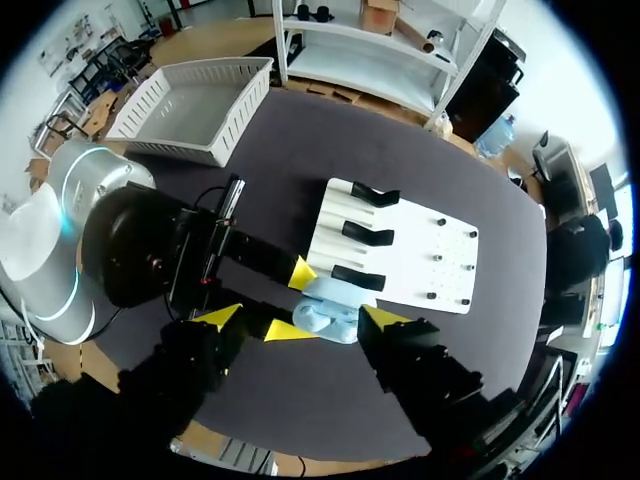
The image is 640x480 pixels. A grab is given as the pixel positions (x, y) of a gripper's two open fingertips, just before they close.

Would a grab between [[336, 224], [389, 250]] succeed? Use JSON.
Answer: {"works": true}

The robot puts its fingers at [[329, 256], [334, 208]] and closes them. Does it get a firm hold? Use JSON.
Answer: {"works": false, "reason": "slips"}

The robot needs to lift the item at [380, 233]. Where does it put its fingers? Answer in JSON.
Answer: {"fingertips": [[360, 251], [366, 222]]}

